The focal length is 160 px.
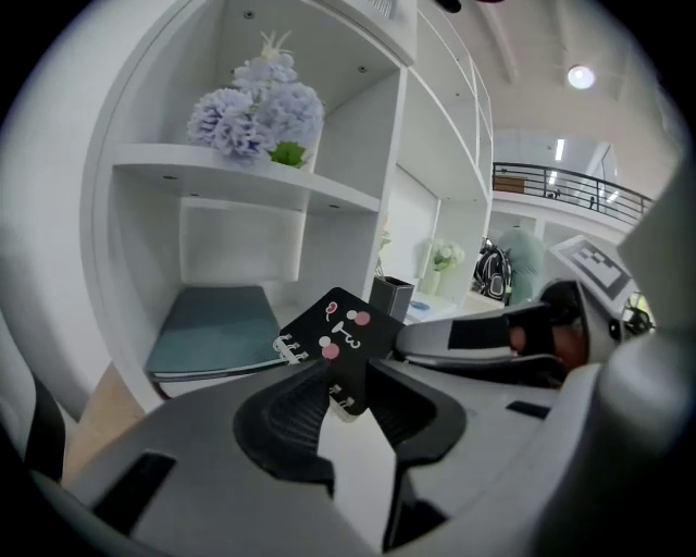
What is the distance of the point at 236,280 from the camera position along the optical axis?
0.319m

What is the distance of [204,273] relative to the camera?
273 millimetres

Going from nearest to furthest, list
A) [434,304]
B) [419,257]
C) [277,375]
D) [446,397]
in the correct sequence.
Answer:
[446,397] → [277,375] → [434,304] → [419,257]

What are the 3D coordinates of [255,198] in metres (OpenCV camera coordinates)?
(-0.144, -0.124, 0.221)

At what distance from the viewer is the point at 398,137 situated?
17.3cm

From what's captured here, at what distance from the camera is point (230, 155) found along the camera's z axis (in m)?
0.078

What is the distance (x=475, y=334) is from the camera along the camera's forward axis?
0.077 m

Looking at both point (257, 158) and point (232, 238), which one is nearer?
point (257, 158)

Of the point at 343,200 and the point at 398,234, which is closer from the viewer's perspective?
the point at 343,200

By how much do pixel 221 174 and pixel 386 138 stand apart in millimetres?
196

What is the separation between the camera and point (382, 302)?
0.405m

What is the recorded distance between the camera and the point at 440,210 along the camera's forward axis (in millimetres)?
753

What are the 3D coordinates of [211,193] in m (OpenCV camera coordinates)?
(-0.196, -0.122, 0.180)

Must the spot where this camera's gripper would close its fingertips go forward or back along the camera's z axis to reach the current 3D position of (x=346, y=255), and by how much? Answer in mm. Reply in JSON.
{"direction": "forward", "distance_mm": 137}

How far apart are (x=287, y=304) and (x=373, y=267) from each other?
0.907ft

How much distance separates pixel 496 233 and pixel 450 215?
3944 mm

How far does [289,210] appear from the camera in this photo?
0.338 metres

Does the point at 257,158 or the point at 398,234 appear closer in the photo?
the point at 257,158

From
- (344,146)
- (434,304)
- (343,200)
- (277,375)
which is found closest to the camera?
(277,375)

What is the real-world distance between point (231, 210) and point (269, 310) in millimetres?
215

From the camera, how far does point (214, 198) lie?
0.764 ft

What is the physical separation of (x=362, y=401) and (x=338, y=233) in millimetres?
230

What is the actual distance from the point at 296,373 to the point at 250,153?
0.440ft

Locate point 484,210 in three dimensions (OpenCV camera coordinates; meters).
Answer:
(0.620, -0.307, 0.589)

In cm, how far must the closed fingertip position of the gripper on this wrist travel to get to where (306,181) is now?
14.7

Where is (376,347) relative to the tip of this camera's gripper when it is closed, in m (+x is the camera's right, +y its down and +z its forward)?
(0.013, -0.003, 0.002)

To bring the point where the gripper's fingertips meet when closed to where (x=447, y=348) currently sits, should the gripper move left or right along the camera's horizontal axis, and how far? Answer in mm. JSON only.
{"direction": "right", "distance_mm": 50}
